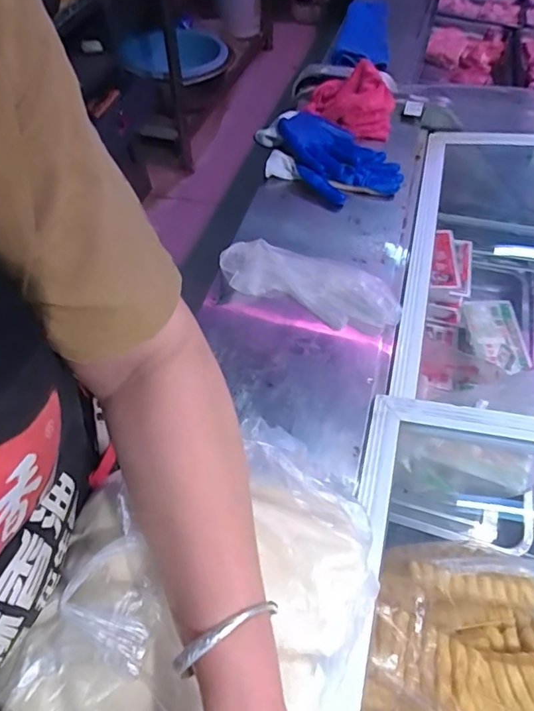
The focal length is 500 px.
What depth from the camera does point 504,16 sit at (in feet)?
6.220

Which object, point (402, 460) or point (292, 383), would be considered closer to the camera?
point (292, 383)

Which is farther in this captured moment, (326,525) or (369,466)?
(369,466)

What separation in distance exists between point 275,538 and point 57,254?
0.867 ft

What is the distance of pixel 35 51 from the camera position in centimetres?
18.1

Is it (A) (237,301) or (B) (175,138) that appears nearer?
(A) (237,301)

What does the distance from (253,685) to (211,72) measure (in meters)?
2.220

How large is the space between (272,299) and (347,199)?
0.241 metres

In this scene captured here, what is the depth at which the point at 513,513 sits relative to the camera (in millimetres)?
709

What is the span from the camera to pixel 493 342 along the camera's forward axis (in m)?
0.840

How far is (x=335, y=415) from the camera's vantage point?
55.2 centimetres

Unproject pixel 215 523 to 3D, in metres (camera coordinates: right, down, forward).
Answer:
(-0.030, 0.099, 0.292)

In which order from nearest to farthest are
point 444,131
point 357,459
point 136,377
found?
point 136,377 → point 357,459 → point 444,131

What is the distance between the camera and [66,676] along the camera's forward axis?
34.5 cm

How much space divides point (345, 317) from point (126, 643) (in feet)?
1.405

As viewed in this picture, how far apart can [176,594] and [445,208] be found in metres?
1.081

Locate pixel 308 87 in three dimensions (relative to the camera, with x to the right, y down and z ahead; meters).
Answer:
(0.079, -0.517, 0.970)

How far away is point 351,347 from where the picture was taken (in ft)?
1.986

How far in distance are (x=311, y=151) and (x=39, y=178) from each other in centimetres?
67.4

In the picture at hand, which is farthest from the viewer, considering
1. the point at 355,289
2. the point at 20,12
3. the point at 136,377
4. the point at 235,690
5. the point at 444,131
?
the point at 444,131

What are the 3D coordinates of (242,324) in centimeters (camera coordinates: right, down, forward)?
(-3.1, -3.9, 63.2)

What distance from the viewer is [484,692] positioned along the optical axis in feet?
1.614

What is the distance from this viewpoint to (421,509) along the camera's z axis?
0.757 metres
